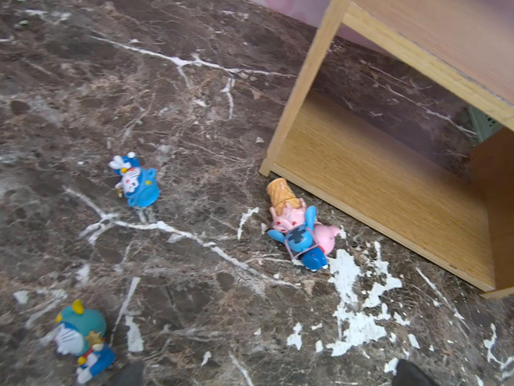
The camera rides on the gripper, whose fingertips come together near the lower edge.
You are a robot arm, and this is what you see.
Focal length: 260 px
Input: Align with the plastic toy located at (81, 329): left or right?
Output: Left.
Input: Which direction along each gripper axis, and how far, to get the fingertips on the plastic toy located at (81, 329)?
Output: Left: 12.4 centimeters, down: 4.7 centimeters, forward: 6.4 centimeters.
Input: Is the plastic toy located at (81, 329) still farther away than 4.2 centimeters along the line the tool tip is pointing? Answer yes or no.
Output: Yes.
